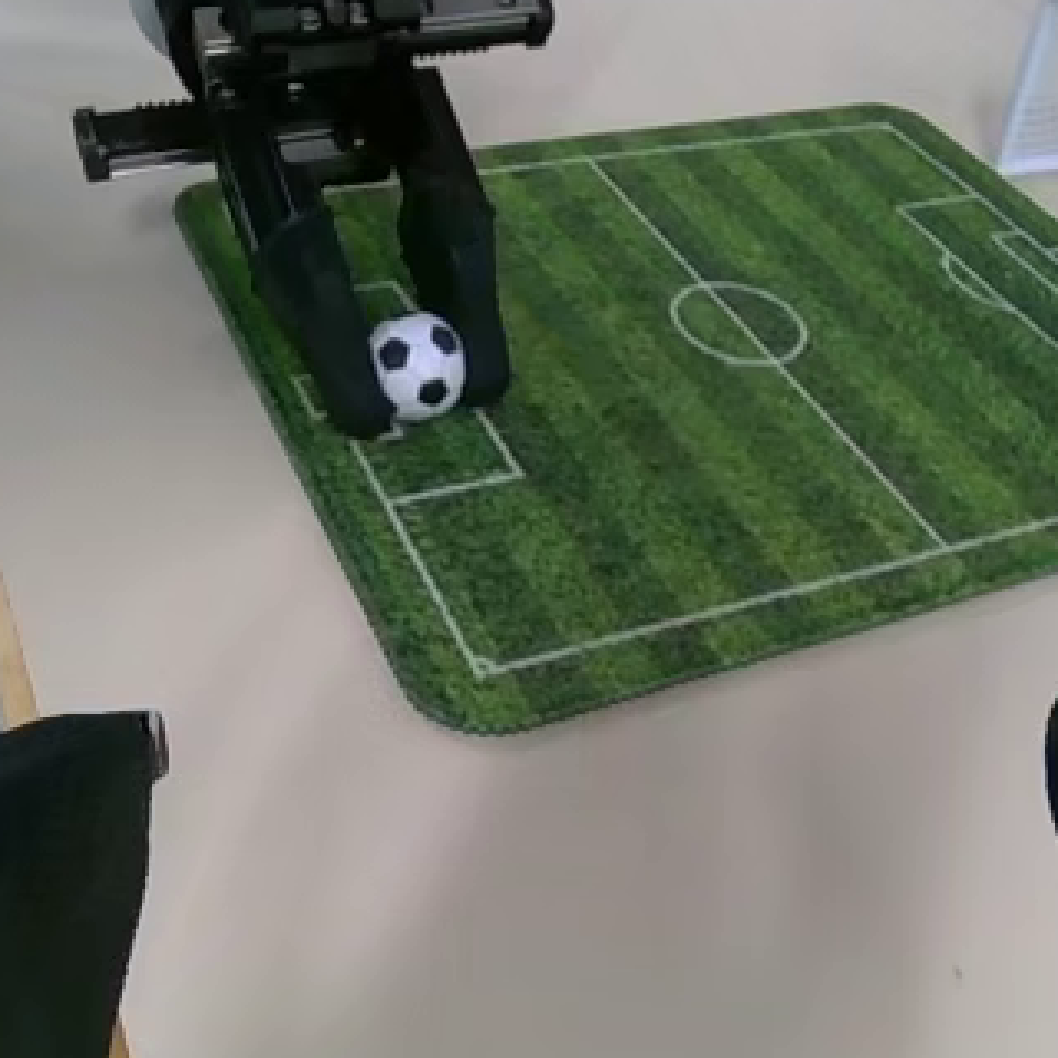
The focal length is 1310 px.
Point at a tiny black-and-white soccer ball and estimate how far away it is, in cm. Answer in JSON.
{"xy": [421, 358], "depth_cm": 27.0}
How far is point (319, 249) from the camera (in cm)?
26.5
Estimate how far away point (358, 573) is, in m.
0.247
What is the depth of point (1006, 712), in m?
0.238
